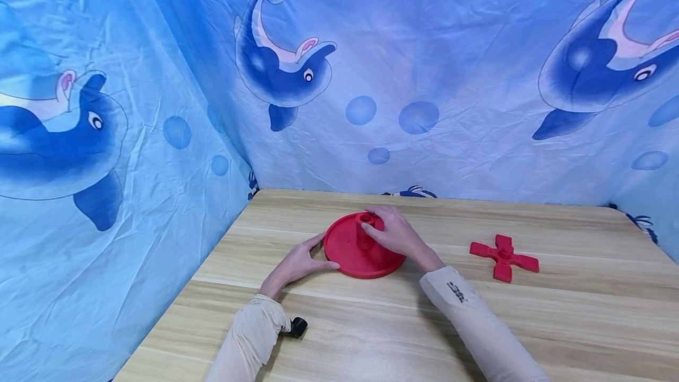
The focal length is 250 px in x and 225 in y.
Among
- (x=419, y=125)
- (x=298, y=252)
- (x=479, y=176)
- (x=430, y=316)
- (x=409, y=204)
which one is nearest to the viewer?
(x=430, y=316)

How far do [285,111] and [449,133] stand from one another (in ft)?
1.312

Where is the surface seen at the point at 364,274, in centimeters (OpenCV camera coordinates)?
(4.1, 19.8, 52.1)

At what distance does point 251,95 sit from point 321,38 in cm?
22.2

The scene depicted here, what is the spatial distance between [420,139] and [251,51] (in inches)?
17.26

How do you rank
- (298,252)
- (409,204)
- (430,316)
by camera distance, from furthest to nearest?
(409,204) > (298,252) > (430,316)

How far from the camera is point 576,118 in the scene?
0.508 m

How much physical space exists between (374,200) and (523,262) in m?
0.384

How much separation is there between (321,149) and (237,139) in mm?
267

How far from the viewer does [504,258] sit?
524mm

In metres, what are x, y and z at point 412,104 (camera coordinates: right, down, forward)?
(0.152, -0.215, 0.553)

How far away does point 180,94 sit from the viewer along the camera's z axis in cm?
52.0

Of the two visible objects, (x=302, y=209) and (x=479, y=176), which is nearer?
(x=479, y=176)

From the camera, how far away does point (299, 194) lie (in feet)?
2.559

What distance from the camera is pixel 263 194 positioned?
78.1cm

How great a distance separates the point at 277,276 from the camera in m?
0.477

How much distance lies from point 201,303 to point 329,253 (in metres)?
0.281

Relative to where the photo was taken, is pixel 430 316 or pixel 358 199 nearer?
pixel 430 316

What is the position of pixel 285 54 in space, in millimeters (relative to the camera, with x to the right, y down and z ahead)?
(-124, -316, 515)

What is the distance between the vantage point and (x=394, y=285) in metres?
0.503

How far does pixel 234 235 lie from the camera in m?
0.646

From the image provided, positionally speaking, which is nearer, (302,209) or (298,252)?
(298,252)

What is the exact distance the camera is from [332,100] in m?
0.568
